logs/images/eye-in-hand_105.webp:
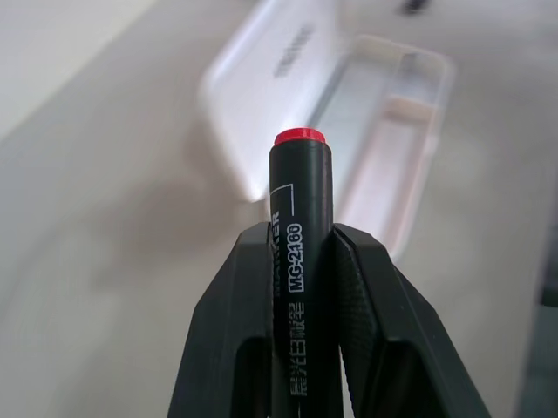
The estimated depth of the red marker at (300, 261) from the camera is eighty-six millimetres.
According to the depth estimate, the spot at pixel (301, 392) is seventy-eight millimetres from the camera.
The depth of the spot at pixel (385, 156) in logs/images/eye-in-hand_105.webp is two hundred thirty-nine millimetres.
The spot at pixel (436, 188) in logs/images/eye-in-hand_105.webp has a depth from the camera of two hundred twenty-nine millimetres.
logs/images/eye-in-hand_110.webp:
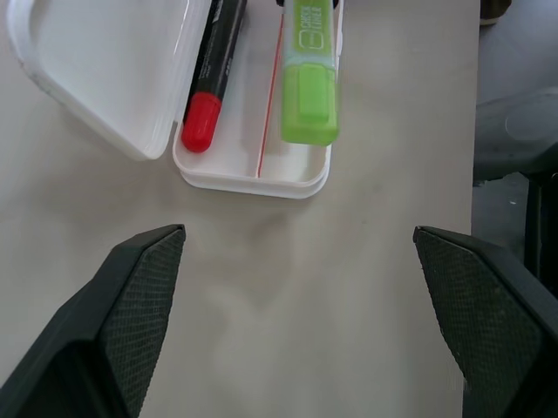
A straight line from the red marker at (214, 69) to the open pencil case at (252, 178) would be sixty-seven millimetres long.
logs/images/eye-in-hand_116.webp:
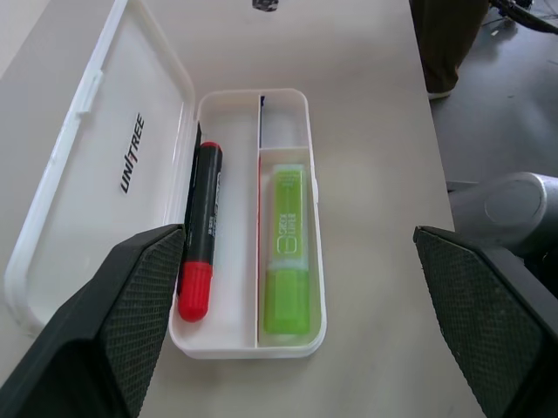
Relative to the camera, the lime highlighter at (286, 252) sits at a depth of two hundred ten millimetres.
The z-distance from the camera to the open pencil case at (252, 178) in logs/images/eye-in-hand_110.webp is one hundred eighty-three millimetres.
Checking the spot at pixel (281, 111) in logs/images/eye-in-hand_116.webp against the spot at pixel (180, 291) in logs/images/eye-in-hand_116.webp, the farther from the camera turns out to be the spot at pixel (281, 111) in logs/images/eye-in-hand_116.webp.
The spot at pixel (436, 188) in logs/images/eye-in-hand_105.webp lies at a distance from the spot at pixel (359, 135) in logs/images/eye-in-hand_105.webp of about sixty-four millimetres.
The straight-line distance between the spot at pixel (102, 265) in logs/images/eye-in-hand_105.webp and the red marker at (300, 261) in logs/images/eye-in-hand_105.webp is one hundred sixty-eight millimetres.
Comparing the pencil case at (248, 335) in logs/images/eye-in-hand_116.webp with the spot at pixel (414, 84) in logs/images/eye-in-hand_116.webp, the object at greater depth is the spot at pixel (414, 84) in logs/images/eye-in-hand_116.webp.
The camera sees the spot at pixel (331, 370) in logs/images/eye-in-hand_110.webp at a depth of one hundred sixty-six millimetres.
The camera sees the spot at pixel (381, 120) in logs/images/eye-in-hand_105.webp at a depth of two hundred fifty-five millimetres.
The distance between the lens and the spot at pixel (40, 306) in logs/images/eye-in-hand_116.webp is one hundred thirteen millimetres.
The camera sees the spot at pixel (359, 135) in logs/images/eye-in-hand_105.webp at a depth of two hundred forty-eight millimetres.
